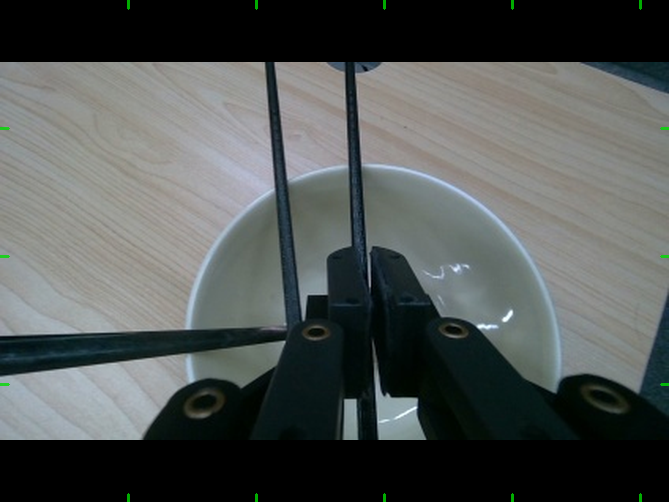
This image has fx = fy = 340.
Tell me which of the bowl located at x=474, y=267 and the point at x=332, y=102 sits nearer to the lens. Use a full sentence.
In this photo, of the bowl located at x=474, y=267 and the point at x=332, y=102, the one closer to the camera is the bowl located at x=474, y=267.
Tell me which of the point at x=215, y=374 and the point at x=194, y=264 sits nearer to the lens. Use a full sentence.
Between the point at x=215, y=374 and the point at x=194, y=264, the one more in the foreground is the point at x=215, y=374.
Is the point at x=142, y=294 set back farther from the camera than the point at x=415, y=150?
No
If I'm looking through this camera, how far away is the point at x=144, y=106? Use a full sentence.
In this image, the depth of the point at x=144, y=106 is roughly 24.9 centimeters.
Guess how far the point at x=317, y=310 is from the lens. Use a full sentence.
Along the camera's viewing axis, the point at x=317, y=310 is 8.9 centimeters out.
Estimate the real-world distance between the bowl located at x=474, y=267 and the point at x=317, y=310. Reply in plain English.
Straight-line distance, the bowl located at x=474, y=267 to the point at x=317, y=310: 8.2 centimeters.
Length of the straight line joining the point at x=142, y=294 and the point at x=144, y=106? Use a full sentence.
The real-world distance between the point at x=142, y=294 and the point at x=144, y=106 is approximately 14.6 centimeters.
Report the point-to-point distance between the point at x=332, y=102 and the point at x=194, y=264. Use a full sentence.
Measured in 3D, the distance from the point at x=332, y=102 to the point at x=194, y=264 is 15.0 centimeters.
